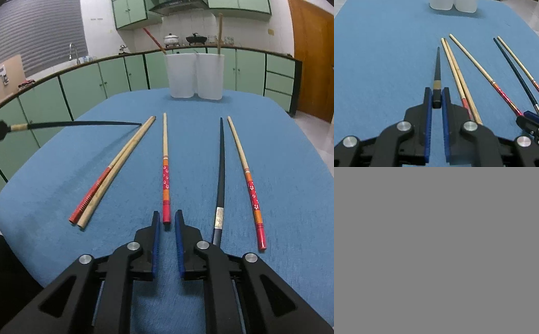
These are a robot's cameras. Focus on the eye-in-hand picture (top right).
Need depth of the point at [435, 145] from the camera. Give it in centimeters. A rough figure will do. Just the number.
21

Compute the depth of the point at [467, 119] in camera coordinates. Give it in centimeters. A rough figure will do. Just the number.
9

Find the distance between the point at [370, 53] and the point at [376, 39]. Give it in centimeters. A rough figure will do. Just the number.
5

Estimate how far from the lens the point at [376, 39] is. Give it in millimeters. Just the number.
340

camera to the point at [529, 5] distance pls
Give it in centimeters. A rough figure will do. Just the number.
219

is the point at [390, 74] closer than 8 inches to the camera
no

